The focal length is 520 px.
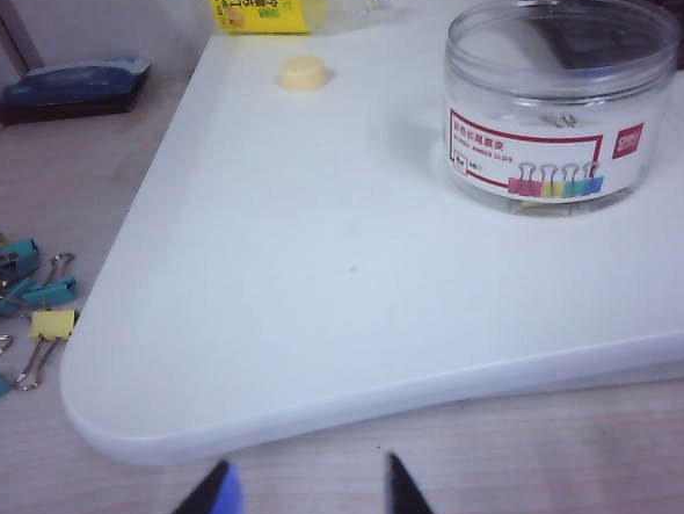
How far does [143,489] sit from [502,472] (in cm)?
15.4

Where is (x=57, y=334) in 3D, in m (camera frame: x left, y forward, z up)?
(0.159, 0.303, -0.044)

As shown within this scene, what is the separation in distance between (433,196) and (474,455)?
0.405 ft

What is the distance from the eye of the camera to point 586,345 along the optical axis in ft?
0.615

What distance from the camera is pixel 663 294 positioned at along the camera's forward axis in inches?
7.86

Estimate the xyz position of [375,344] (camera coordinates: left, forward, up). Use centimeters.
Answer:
(-1.3, 20.0, -3.3)

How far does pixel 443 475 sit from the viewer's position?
218 millimetres

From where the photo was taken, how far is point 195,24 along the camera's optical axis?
1.826 feet

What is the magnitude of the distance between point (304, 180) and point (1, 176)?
318mm

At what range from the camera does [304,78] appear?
37.4cm

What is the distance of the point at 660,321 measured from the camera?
0.626ft

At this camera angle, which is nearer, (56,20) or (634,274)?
(634,274)

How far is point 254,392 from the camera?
0.628 ft

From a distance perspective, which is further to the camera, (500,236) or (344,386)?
(500,236)

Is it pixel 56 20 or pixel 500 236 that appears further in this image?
pixel 56 20

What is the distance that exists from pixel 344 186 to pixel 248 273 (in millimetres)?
76

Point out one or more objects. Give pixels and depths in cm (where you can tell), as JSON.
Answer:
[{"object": "yellow cap", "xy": [303, 72], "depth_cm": 37.4}, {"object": "round transparent plastic box", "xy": [559, 99]}, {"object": "white raised board", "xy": [329, 284], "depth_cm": 22.8}]

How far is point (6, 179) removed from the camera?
0.459 metres
